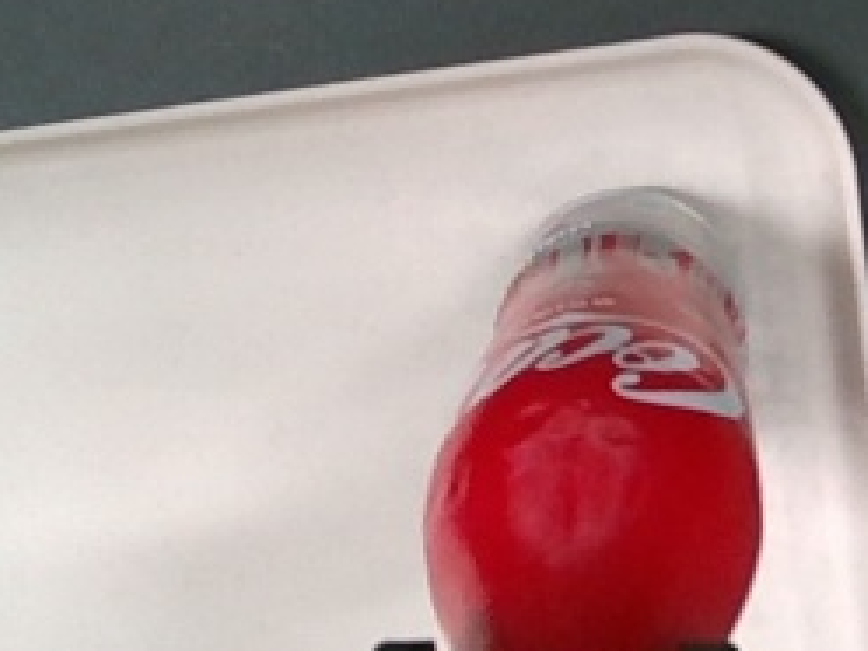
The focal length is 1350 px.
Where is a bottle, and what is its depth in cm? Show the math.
Location: (596, 502)
Edge pixels: (436, 602), (741, 610)
Span in the image = √((741 − 436)² + (610 − 602)²) = 305 px
True span ≈ 4.0 cm
Distance = focal length × true span / span in the image = 1350 × 4.0 / 305 = 17.7 cm
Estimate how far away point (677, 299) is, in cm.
22.9
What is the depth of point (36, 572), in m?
0.33
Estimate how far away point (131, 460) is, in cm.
32.7
